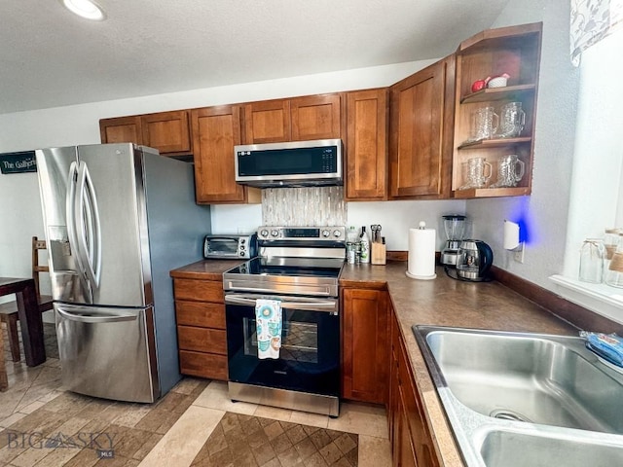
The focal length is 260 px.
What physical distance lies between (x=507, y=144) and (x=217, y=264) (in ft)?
6.84

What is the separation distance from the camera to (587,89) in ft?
3.09

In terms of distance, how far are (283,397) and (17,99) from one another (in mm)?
3738

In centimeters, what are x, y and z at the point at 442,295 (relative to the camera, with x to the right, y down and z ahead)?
(68, 32, 134)

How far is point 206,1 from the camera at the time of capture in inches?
53.4

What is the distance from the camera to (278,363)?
1.73 meters

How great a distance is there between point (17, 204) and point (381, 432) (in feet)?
14.3

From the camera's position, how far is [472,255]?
1574 mm

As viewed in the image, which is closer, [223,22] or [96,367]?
[223,22]

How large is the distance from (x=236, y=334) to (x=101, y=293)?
0.94m

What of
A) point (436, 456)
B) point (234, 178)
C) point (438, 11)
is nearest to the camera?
point (436, 456)

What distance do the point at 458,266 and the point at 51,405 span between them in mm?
2980

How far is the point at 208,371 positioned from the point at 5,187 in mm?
3342

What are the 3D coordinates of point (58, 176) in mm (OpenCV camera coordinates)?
(-1671, -377, 1710)

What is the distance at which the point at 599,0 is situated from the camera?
32.5 inches

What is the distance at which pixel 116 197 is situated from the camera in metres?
1.66

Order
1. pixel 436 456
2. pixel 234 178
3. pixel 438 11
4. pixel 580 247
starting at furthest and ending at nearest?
pixel 234 178, pixel 438 11, pixel 580 247, pixel 436 456

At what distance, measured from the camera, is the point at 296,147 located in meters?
1.79

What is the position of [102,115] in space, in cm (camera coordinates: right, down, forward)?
(-215, -122, 266)

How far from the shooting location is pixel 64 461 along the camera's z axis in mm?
1424

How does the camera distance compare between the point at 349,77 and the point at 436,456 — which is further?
the point at 349,77

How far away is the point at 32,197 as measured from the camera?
2.95 meters

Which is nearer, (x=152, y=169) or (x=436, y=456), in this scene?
(x=436, y=456)
